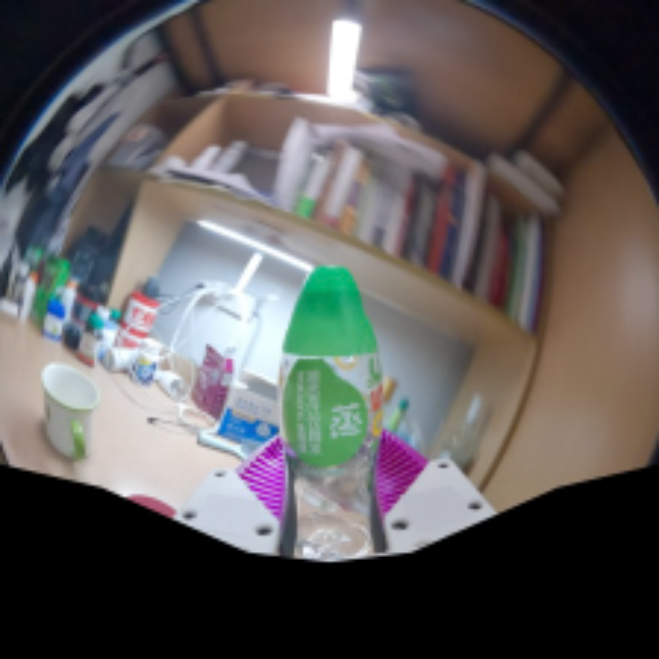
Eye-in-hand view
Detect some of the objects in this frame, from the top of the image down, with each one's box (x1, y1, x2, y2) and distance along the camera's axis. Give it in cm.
book: [312, 141, 350, 221], 45.5 cm
book: [321, 144, 365, 227], 44.7 cm
book: [294, 153, 332, 218], 47.6 cm
book: [338, 159, 371, 235], 45.1 cm
book: [356, 159, 382, 244], 46.6 cm
book: [450, 162, 485, 288], 42.3 cm
book: [427, 165, 456, 274], 45.3 cm
book: [382, 168, 412, 256], 47.2 cm
book: [441, 171, 465, 279], 43.2 cm
book: [403, 177, 438, 268], 46.1 cm
book: [474, 197, 500, 300], 43.8 cm
book: [518, 215, 538, 330], 43.7 cm
book: [506, 218, 527, 321], 46.8 cm
red round object: [129, 494, 177, 518], 18.4 cm

